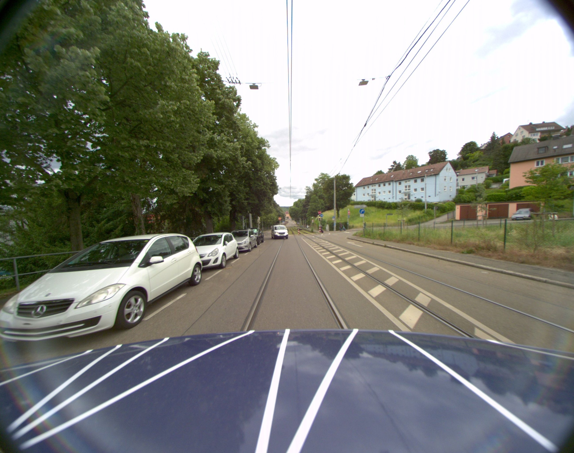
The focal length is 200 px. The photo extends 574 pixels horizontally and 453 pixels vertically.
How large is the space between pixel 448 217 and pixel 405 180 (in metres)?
29.4

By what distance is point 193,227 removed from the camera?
23.6m

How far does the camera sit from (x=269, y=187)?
80.8ft

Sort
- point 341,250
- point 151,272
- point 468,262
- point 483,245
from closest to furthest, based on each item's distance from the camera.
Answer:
point 151,272, point 468,262, point 483,245, point 341,250

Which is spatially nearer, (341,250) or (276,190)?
(341,250)

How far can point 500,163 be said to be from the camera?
7509 centimetres

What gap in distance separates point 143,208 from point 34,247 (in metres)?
11.3

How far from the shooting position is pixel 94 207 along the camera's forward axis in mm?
13742

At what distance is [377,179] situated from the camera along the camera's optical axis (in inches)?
2906

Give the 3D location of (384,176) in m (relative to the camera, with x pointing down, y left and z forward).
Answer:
(-18.84, -34.86, 72.78)

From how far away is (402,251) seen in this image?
1207cm

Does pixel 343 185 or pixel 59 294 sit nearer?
pixel 59 294

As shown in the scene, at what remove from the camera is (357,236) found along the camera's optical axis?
24175 millimetres

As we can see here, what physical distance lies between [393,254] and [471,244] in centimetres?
344

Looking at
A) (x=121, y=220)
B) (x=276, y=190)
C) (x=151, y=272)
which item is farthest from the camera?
(x=276, y=190)

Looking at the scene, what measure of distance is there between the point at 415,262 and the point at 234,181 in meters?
15.9

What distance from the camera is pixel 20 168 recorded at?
4.48m

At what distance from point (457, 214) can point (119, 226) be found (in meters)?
50.6

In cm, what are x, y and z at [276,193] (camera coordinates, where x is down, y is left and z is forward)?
(-441, 141, 2504)

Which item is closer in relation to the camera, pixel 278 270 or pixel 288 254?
pixel 278 270

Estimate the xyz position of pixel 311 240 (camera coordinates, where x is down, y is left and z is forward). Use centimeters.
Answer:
(126, -235, 2061)

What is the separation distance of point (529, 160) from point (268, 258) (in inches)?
2414

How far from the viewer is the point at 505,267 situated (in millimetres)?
7049
